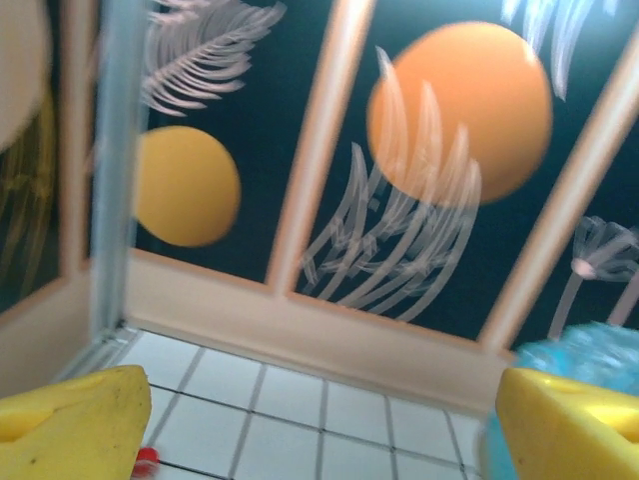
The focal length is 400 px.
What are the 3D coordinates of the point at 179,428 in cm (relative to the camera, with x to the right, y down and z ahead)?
(-16.9, 22.7, 47.8)

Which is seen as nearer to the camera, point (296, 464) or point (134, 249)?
point (296, 464)

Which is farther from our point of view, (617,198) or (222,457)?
(617,198)

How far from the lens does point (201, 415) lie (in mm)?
503

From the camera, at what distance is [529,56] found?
1.554 ft

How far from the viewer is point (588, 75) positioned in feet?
1.561

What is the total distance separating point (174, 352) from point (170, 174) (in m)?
0.264

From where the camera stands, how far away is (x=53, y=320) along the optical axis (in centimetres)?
51.5

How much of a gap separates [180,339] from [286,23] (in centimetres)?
48.0

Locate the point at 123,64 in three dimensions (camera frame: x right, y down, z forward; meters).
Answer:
(-0.242, -0.221, 0.487)

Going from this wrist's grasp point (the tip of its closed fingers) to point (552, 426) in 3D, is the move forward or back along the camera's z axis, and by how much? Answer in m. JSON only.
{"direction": "back", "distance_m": 0.021}

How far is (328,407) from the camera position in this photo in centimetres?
57.4

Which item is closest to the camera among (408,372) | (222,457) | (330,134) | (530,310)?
(222,457)

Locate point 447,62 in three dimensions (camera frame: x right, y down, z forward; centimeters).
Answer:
(16.0, -22.1, 48.3)

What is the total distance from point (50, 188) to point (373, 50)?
41.5 cm

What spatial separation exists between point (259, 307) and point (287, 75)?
13.67 inches

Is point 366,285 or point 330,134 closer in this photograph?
point 330,134

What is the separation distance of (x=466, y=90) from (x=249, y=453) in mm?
520

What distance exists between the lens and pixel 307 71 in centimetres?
50.0

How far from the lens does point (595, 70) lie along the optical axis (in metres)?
0.473

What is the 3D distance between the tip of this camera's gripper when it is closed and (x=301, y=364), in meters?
0.573

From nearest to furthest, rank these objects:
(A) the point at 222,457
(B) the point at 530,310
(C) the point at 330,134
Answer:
(A) the point at 222,457 < (C) the point at 330,134 < (B) the point at 530,310

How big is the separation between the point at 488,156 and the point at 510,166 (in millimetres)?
33

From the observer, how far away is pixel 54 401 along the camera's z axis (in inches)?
2.86

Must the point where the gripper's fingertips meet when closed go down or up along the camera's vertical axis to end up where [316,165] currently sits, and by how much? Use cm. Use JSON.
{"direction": "up", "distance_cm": 13.9}

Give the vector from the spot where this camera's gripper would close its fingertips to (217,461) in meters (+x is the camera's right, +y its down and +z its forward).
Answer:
(-0.117, 0.219, 0.359)

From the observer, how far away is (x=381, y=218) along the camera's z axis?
22.20 inches
